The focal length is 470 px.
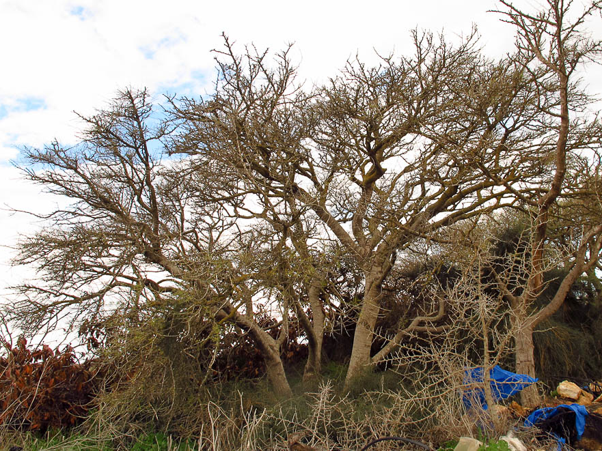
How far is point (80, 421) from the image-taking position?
8628 mm

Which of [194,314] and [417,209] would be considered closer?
[194,314]

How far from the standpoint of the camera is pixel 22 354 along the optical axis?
27.7ft

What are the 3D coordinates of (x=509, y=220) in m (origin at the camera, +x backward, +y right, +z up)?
(-12.23, 5.46, 0.14)

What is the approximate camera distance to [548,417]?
21.2 ft

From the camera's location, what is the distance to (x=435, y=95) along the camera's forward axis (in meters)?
9.44

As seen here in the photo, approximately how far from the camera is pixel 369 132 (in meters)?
9.44

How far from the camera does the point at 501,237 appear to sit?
1157 centimetres

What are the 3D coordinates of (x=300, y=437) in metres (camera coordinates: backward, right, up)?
(-5.77, -0.01, -2.62)

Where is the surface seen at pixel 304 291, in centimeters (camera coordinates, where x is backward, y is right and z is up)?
(-827, 6, -116)

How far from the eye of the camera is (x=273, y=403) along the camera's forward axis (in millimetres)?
7809

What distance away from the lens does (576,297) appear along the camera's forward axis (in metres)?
12.0

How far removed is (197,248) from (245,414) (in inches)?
115

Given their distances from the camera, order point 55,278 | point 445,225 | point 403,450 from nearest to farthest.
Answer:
point 403,450 < point 55,278 < point 445,225

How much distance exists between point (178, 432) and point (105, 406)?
3.98ft

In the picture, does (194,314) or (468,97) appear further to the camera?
(468,97)

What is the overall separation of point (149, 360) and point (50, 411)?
8.53ft

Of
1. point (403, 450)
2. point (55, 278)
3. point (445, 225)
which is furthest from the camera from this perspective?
point (445, 225)

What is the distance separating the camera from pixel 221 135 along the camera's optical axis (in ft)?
27.5

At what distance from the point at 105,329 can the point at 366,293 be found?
5003 millimetres

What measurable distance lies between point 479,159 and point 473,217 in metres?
2.63

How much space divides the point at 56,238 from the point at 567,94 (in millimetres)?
9542
